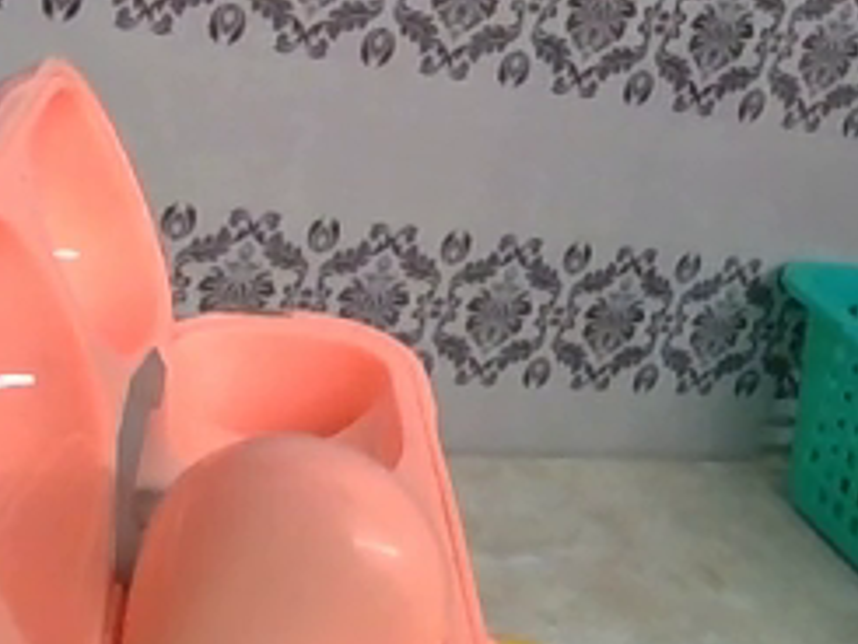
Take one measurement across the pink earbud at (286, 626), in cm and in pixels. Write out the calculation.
Actual size ≈ 1.5 cm
Edges: (124, 626), (443, 626)
Size in the image = 443 − 124 = 319 px
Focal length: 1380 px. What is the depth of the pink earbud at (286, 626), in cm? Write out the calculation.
Depth = focal length × actual size / size in the image = 1380 × 1.5 / 319 = 6.5 cm
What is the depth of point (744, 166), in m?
0.592
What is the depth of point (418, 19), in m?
0.510
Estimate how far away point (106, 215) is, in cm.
10.1
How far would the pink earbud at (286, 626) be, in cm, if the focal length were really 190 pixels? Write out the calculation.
Depth = focal length × actual size / size in the image = 190 × 1.5 / 319 = 0.9 cm
